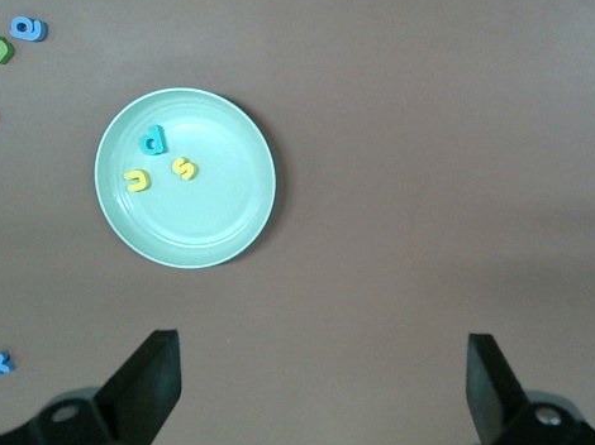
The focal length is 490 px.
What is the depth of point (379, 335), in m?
0.57
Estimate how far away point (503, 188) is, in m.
0.55
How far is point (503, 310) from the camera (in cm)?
56.3
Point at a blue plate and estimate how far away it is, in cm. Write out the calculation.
Position in the image: (195, 221)
Opposite edges: (95, 178), (275, 178)
Apparent size = 275 - 95 = 180 px
True size ≈ 19.8 cm
Distance from the camera = focal length * true size / apparent size = 490 * 19.8 / 180 = 53.9 cm
